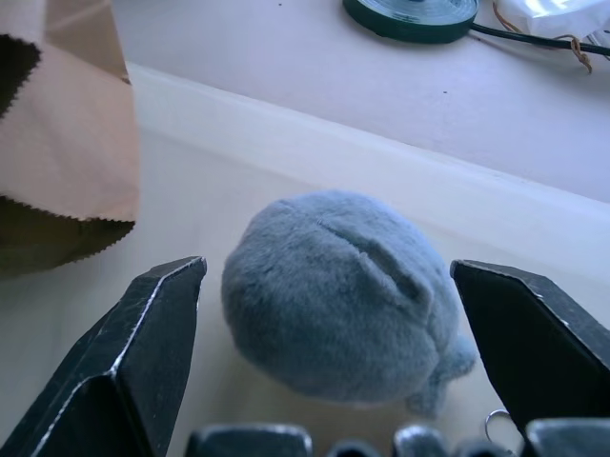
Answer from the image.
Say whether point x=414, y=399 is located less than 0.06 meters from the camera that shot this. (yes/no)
no
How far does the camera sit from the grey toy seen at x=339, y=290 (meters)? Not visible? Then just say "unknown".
0.088
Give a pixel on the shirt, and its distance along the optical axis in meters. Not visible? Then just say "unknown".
unknown
